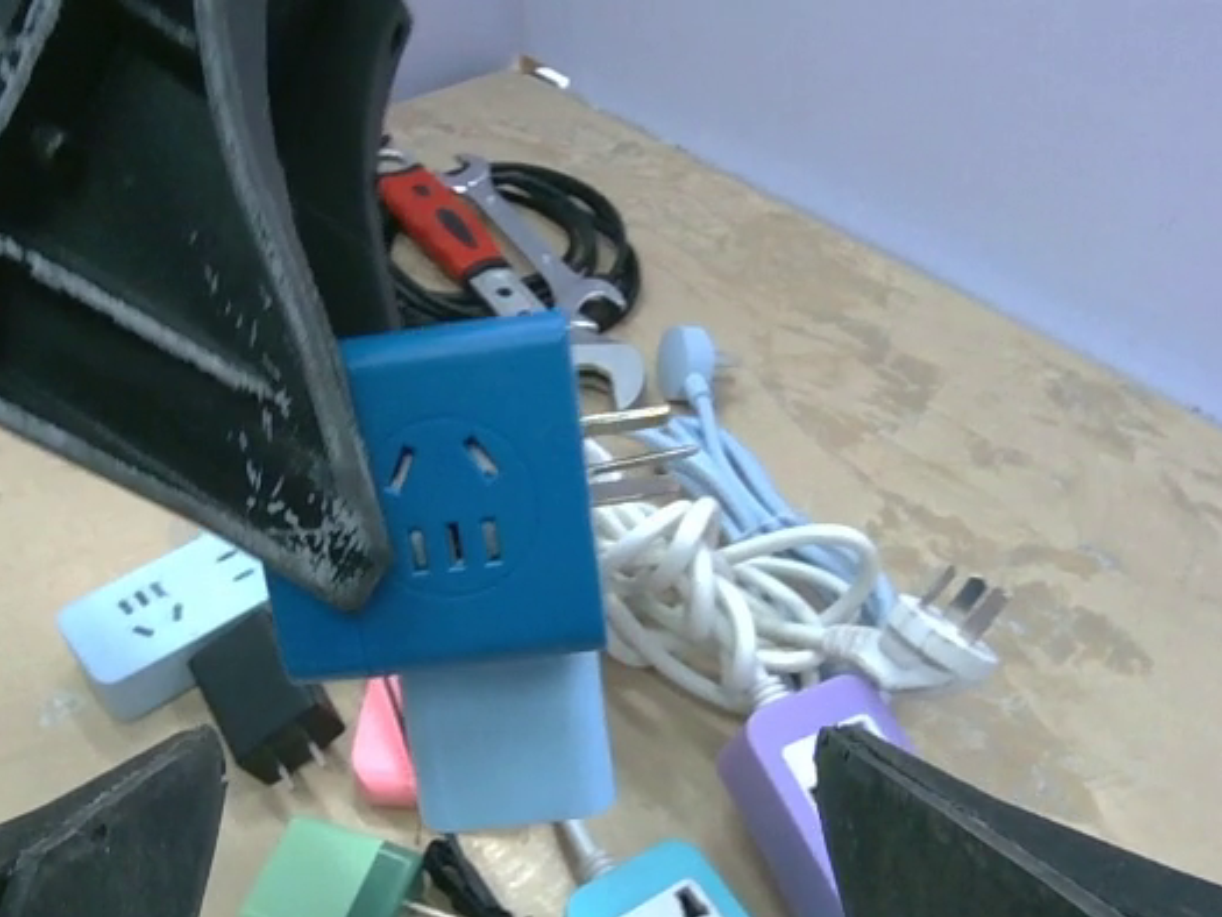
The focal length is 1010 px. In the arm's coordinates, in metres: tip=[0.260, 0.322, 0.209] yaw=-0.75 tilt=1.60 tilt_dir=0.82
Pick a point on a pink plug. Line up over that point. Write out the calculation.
Pink plug: pixel (380, 757)
Going straight down, the gripper lands: below the image
Offset right in the image ≈ -0.044 m
Offset up in the image ≈ 0.116 m
Image right, in the arm's axes = (cos(yaw), sin(yaw)) = (cos(-0.75), sin(-0.75)) = (0.732, -0.682)
Image up, in the arm's axes = (-sin(yaw), cos(yaw)) = (0.682, 0.732)
Move = offset right × image right + offset up × image up = -0.044 × (0.732, -0.682) + 0.116 × (0.682, 0.732) = (0.047, 0.115) m
Target = tip + move = (0.260, 0.322) + (0.047, 0.115) = (0.307, 0.437) m
Distance to move = √(0.047² + 0.115²) = 0.124 m
Lined up before the move (within 0.02 m)? 0.124 ≥ 0.02, so no
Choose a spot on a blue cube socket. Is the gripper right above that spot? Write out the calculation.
Blue cube socket: pixel (462, 389)
Going straight down, the gripper lands: below the image
Offset right in the image ≈ -0.011 m
Offset up in the image ≈ 0.051 m
Image right, in the arm's axes = (cos(yaw), sin(yaw)) = (cos(-0.75), sin(-0.75)) = (0.732, -0.682)
Image up, in the arm's axes = (-sin(yaw), cos(yaw)) = (0.682, 0.732)
Move = offset right × image right + offset up × image up = -0.011 × (0.732, -0.682) + 0.051 × (0.682, 0.732) = (0.027, 0.045) m
Target = tip + move = (0.260, 0.322) + (0.027, 0.045) = (0.287, 0.367) m
Distance to move = √(0.027² + 0.045²) = 0.052 m
Lined up (within 0.02 m)? 0.052 ≥ 0.02, so no
